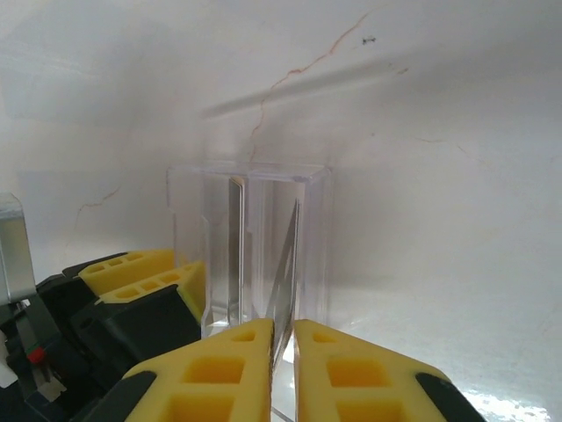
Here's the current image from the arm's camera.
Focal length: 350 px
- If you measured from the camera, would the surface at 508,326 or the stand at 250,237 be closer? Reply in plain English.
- Looks like the surface at 508,326.
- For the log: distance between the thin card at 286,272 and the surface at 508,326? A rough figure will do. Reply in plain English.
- That's roughly 11cm.
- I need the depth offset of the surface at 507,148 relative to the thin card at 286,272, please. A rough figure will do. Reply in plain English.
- Looks like -6cm.
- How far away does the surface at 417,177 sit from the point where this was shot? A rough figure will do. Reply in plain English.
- Looks like 16cm.
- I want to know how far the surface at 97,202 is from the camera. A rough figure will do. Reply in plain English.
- The depth is 32cm.
